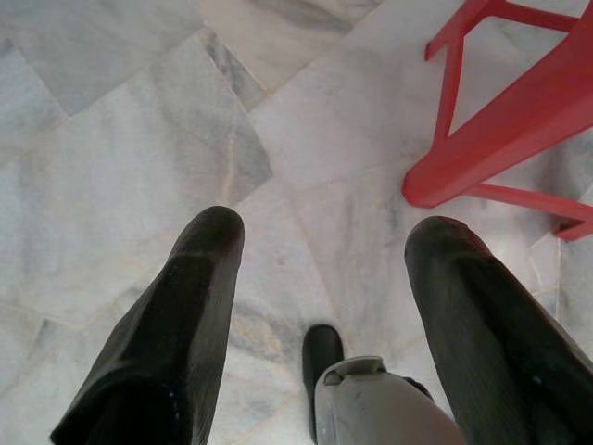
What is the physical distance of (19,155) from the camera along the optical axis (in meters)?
0.71

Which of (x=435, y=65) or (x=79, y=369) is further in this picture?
(x=435, y=65)

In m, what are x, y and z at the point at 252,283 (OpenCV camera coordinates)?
(-0.079, 0.109, 0.664)

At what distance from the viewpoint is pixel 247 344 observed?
64.8 cm

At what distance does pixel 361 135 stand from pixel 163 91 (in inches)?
15.40

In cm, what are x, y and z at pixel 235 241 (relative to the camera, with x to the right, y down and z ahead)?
(-1.6, 0.5, 9.6)

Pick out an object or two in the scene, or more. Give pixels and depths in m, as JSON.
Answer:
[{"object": "marble floor", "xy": [111, 185], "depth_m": 0.700}]

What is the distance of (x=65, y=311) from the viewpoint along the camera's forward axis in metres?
0.67

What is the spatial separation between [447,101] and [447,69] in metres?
0.07

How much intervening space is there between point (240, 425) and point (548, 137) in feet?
2.00

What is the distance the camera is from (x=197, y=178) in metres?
0.70

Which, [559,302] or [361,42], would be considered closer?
[559,302]

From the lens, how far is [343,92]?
28.53 inches

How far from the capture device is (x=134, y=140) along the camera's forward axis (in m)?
0.71

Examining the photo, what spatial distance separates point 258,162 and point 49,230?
1.321 feet

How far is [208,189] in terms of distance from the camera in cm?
69.5

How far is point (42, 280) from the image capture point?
2.211ft
